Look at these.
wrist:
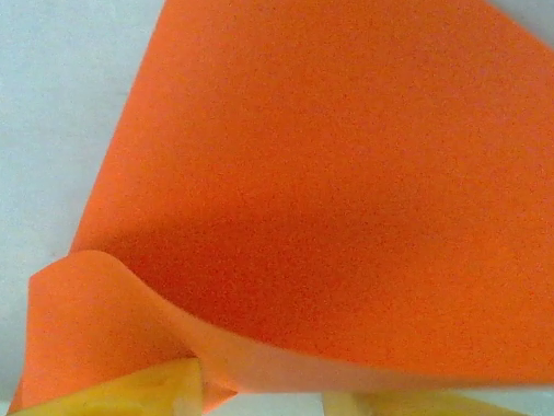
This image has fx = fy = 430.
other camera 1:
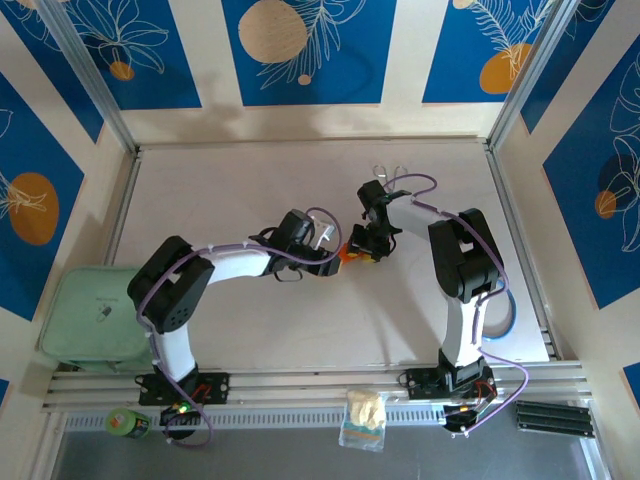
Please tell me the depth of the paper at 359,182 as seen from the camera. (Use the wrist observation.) approximately 0.064 m
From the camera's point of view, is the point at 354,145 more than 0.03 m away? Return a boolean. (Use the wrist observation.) true
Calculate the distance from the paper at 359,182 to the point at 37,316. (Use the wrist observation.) approximately 0.071 m
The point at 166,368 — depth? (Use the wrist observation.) approximately 0.083 m
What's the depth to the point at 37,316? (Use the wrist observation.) approximately 0.087 m
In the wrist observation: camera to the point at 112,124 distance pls approximately 0.072 m
